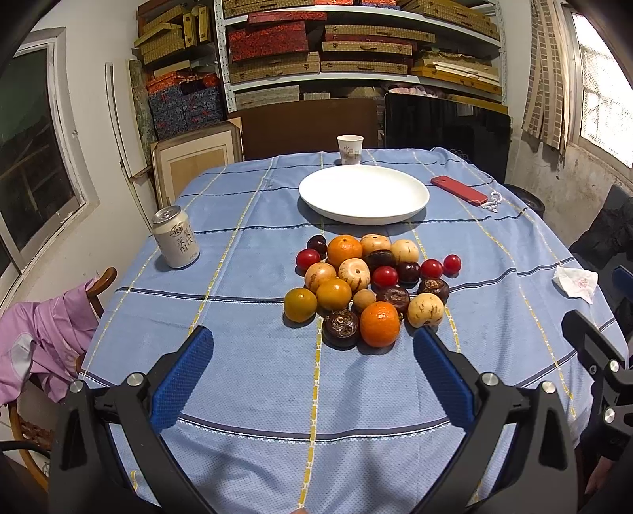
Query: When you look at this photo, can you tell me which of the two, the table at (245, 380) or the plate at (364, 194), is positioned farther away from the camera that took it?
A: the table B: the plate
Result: B
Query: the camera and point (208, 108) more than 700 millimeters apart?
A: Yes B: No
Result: A
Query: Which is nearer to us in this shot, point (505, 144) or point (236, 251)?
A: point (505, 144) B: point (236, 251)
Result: B
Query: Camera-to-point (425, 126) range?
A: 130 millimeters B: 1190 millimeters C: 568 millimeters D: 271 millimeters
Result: B
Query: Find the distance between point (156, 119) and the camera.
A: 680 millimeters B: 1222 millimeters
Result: B
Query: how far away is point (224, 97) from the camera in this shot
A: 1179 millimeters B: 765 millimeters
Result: A
